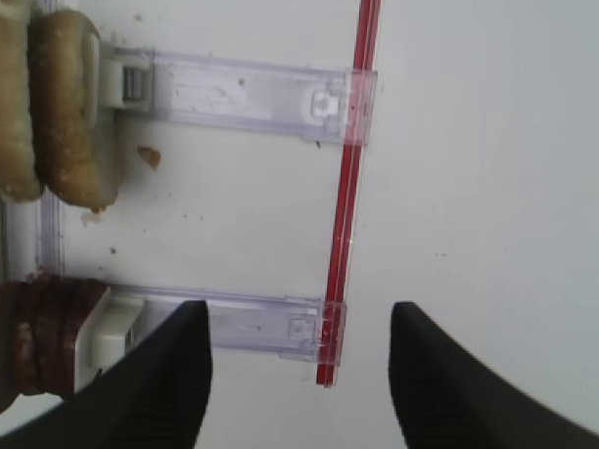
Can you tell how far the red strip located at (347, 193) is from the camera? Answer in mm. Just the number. 268
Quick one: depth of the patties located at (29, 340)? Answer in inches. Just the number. 8.9
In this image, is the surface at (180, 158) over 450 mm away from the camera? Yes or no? No
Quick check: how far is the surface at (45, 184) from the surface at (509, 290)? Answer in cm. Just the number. 25.0
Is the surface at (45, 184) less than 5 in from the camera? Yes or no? No
